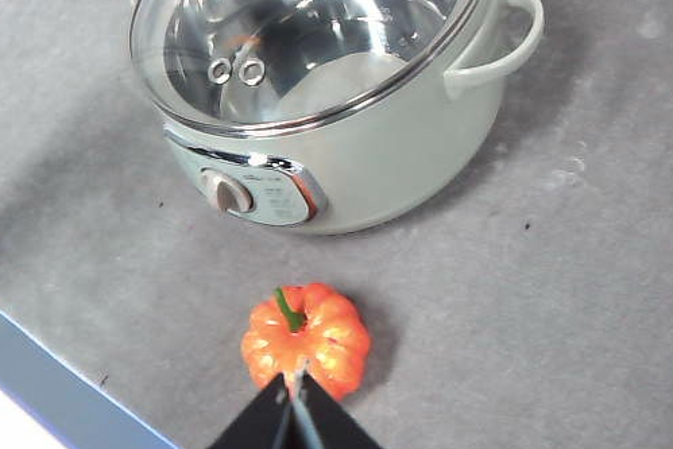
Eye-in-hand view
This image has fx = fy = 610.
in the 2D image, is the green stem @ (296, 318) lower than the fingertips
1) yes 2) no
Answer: 2) no
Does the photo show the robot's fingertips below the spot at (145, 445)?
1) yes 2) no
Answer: 2) no
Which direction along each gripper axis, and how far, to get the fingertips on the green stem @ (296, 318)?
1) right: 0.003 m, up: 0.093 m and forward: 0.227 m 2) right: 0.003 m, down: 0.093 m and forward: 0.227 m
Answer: 2) right: 0.003 m, down: 0.093 m and forward: 0.227 m
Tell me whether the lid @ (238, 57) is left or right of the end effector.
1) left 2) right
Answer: 1) left
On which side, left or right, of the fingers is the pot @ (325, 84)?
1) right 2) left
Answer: 1) right
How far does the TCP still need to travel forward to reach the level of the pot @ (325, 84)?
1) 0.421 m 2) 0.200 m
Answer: 1) 0.421 m
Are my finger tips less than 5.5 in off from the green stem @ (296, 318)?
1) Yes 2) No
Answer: 2) No
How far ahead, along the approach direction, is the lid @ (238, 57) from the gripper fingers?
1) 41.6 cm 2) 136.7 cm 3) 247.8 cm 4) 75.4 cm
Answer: 1) 41.6 cm
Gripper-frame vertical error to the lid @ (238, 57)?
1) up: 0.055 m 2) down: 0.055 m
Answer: 1) up: 0.055 m
